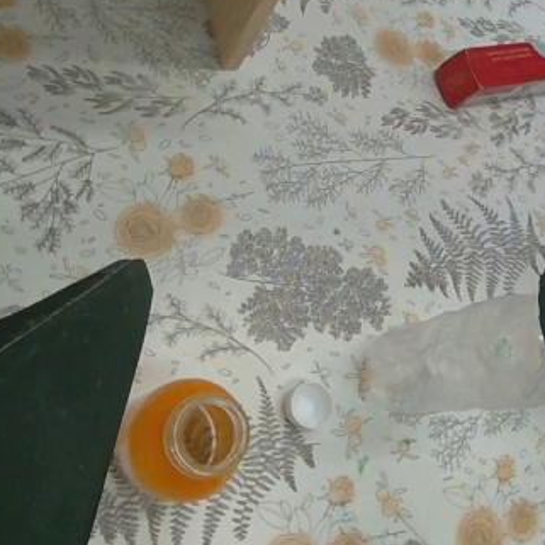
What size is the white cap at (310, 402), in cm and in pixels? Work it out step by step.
True span ≈ 3.1 cm
Endpoints: (292, 421), (324, 389)
Span in the image = √((324 - 292)² + (421 - 389)²) = 45 px
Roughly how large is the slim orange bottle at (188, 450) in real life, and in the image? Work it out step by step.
True span ≈ 6.0 cm
Endpoints: (158, 389), (211, 495)
Span in the image = √((211 - 158)² + (495 - 389)²) = 119 px
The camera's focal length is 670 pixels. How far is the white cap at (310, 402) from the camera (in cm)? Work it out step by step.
Distance = focal length × true span / span in the image = 670 × 3.1 / 45 = 46.2 cm
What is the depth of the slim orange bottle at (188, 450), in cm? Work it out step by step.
Distance = focal length × true span / span in the image = 670 × 6.0 / 119 = 33.8 cm
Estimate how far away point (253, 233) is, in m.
0.487
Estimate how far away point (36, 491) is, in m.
0.100
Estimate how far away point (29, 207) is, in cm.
42.5
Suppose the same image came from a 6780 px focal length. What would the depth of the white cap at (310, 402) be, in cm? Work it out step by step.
Distance = focal length × true span / span in the image = 6780 × 3.1 / 45 = 467.1 cm
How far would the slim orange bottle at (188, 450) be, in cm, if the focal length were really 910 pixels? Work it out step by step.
Distance = focal length × true span / span in the image = 910 × 6.0 / 119 = 45.9 cm
